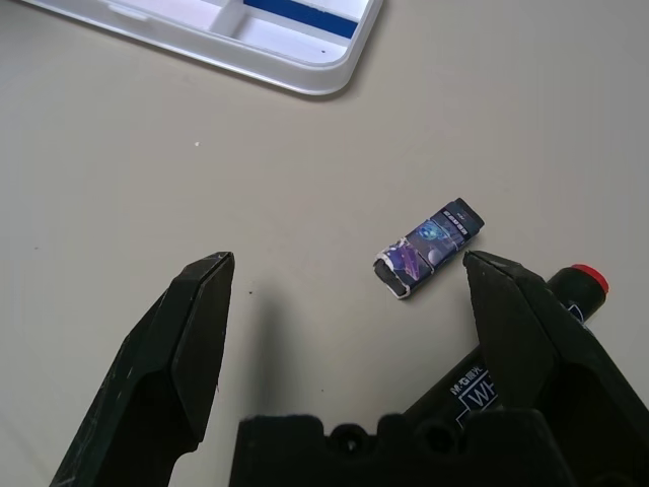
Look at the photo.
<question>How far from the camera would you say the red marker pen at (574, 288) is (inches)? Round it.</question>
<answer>Looks like 6 in.</answer>
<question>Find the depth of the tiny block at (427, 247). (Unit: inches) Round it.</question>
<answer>Around 6 in.</answer>
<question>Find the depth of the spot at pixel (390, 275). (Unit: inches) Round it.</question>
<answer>Estimated at 6 in.</answer>
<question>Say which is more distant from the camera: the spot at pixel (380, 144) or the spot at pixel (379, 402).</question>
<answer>The farther one is the spot at pixel (380, 144).</answer>
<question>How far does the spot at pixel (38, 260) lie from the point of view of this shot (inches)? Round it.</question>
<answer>It's 6 in away.</answer>
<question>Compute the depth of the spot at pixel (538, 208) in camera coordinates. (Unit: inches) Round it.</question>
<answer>Approximately 7 in.</answer>
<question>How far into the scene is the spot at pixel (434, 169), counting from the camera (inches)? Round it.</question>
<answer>Depth: 7 in.</answer>
